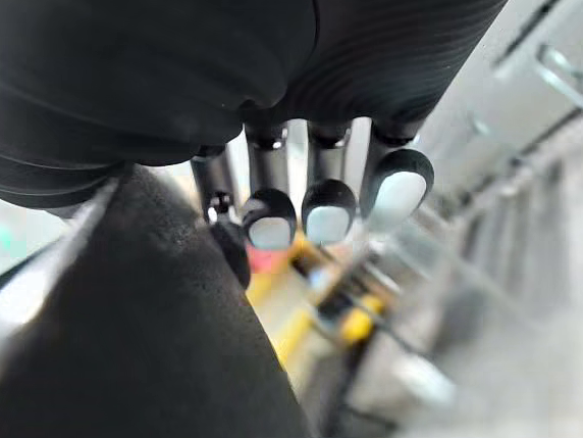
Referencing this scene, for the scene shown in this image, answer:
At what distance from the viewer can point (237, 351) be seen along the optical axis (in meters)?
0.06

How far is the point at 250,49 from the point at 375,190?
6.3 centimetres

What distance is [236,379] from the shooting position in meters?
0.06

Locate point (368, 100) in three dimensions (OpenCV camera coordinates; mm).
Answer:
(21, -32, 88)

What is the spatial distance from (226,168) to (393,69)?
0.07 m

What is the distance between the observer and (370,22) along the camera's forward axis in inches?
2.45

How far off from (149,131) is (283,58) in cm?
3.0

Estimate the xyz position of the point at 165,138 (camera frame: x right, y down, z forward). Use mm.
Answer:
(-28, -18, 68)

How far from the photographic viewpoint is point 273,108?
9.9 cm

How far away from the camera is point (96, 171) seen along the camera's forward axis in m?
0.07

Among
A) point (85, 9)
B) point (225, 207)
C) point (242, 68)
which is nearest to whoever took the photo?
point (85, 9)

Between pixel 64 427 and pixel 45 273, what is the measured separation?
2.3 cm

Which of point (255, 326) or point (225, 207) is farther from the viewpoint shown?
point (225, 207)

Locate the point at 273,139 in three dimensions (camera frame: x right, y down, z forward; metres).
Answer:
(-0.007, -0.031, 0.121)

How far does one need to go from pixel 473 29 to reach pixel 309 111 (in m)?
0.04

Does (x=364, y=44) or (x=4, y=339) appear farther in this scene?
(x=364, y=44)

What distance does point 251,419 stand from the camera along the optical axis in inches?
2.52

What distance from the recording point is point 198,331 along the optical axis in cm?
6.0

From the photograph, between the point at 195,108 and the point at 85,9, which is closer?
the point at 85,9

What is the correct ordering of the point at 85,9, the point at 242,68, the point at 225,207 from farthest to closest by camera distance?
the point at 225,207
the point at 242,68
the point at 85,9

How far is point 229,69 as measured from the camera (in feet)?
0.19

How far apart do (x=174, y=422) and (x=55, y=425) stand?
1.4cm

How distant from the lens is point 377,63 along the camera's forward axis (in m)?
0.07
